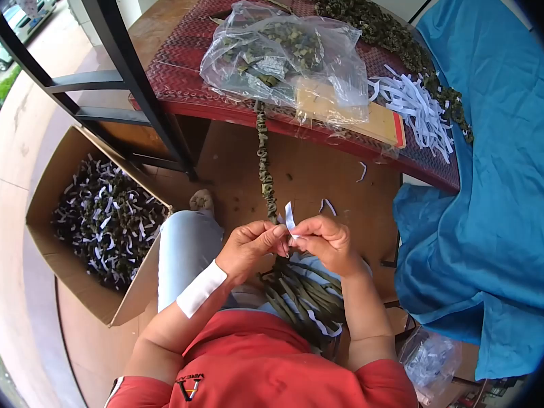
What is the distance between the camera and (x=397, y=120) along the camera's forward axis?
37.7 centimetres

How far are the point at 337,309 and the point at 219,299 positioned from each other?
0.275m

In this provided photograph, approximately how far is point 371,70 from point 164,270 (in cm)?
67.6

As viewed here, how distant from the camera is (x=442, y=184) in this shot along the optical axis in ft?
1.377

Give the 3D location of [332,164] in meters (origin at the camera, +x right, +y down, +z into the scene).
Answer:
(0.275, -0.176, 0.916)

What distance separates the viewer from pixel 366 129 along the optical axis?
0.359 metres

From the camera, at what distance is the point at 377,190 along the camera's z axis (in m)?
0.944

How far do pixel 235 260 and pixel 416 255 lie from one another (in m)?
0.682

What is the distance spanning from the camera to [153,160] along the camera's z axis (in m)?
0.682

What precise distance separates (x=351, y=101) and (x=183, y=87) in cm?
29.9

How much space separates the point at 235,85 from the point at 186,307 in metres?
0.372

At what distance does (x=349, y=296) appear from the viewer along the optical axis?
12.07 inches

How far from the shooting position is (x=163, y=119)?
355mm

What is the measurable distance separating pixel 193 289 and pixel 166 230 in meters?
0.166

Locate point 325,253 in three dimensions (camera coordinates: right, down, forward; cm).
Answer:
(7.4, 6.7, 27.5)

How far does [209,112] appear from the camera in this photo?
0.338 m

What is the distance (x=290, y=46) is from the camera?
1.197 feet

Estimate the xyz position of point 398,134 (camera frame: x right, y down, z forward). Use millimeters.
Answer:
(273, -147, 372)
